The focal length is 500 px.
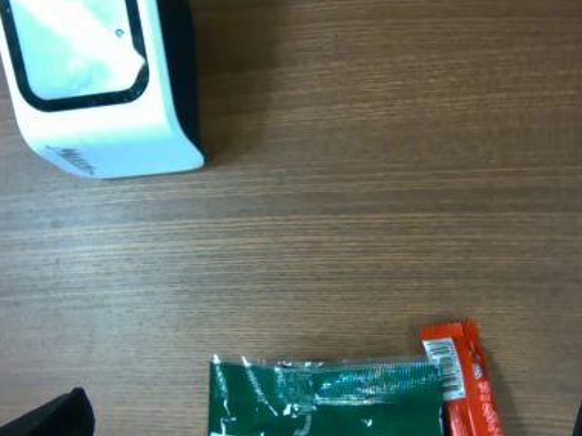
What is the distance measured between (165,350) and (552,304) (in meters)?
0.228

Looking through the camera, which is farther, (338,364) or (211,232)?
(211,232)

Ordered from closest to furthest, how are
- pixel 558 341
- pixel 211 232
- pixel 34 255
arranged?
1. pixel 558 341
2. pixel 211 232
3. pixel 34 255

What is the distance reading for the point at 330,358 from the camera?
0.937ft

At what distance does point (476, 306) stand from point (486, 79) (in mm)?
132

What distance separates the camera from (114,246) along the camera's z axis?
324 millimetres

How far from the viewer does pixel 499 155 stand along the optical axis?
27.8 centimetres

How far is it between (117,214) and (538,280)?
10.11 inches

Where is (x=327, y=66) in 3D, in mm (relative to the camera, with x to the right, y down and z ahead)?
(23, -92, 307)

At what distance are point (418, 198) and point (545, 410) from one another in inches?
5.37

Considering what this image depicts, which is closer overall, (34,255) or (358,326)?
(358,326)

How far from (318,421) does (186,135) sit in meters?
0.168

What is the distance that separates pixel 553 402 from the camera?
0.840 feet

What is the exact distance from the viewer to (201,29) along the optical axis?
328 mm

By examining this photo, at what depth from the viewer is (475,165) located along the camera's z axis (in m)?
0.281

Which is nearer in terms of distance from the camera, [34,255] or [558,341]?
[558,341]

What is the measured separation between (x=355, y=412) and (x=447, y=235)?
0.110 meters

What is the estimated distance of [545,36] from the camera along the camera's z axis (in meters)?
0.280

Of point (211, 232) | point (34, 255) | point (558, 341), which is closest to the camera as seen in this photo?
point (558, 341)

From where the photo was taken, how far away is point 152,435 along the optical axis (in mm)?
304

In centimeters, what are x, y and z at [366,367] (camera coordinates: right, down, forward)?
(4.0, 7.9, 25.8)

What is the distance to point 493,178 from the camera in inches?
10.92

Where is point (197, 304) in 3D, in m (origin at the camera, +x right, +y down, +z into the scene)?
(-0.056, 0.053, 0.307)
